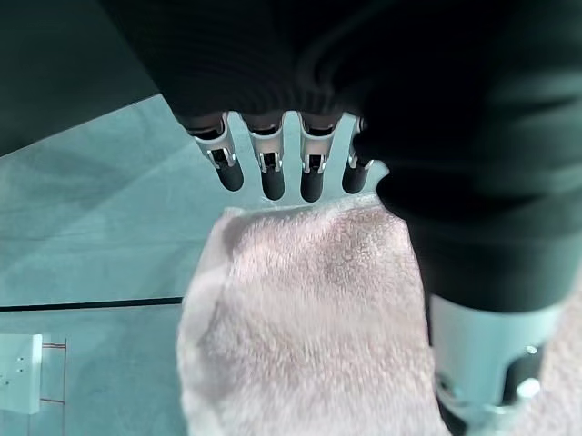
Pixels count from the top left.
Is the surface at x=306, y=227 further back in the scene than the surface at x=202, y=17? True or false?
true
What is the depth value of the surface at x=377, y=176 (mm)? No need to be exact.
200
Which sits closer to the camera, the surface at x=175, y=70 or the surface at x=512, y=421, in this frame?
surface at x=175, y=70
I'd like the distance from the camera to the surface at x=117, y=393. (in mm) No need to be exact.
271
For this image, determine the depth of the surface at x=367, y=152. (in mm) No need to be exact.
68
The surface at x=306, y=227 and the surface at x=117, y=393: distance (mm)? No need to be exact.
248
